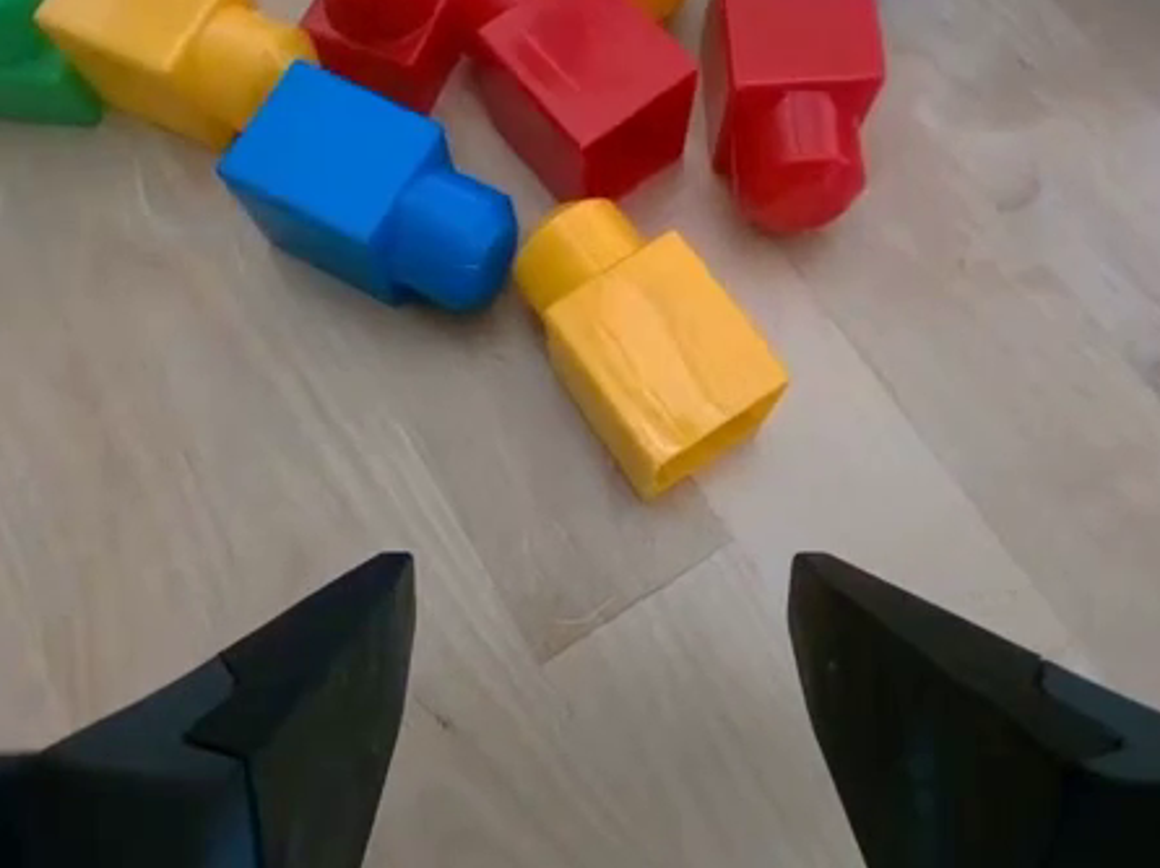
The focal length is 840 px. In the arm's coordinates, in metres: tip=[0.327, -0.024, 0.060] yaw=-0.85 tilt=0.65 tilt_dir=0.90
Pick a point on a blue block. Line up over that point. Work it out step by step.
Blue block: pixel (360, 188)
Spot straight below the gripper: (618, 619)
Gap right in the image: about -0.049 m
Gap up in the image: about 0.085 m
Image right, in the arm's axes = (cos(yaw), sin(yaw)) = (cos(-0.85), sin(-0.85)) = (0.660, -0.751)
Image up, in the arm's axes = (-sin(yaw), cos(yaw)) = (0.751, 0.660)
Move = gap right * image right + gap up * image up = -0.049 * (0.660, -0.751) + 0.085 * (0.751, 0.660) = (0.031, 0.093) m
Target = tip + move = (0.327, -0.024) + (0.031, 0.093) = (0.358, 0.069) m
Length of the move = sqrt(0.031^2 + 0.093^2) = 0.098 m
Already lined up (within 0.02 m)? 0.098 >= 0.02, so no
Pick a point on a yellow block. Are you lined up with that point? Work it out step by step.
Yellow block: pixel (656, 344)
Spot straight below the gripper: (618, 619)
Gap right in the image: about 0.009 m
Gap up in the image: about 0.048 m
Image right, in the arm's axes = (cos(yaw), sin(yaw)) = (cos(-0.85), sin(-0.85)) = (0.660, -0.751)
Image up, in the arm's axes = (-sin(yaw), cos(yaw)) = (0.751, 0.660)
Move = gap right * image right + gap up * image up = 0.009 * (0.660, -0.751) + 0.048 * (0.751, 0.660) = (0.042, 0.025) m
Target = tip + move = (0.327, -0.024) + (0.042, 0.025) = (0.369, 0.001) m
Length of the move = sqrt(0.042^2 + 0.025^2) = 0.049 m
Lined up (within 0.02 m)? 0.049 >= 0.02, so no
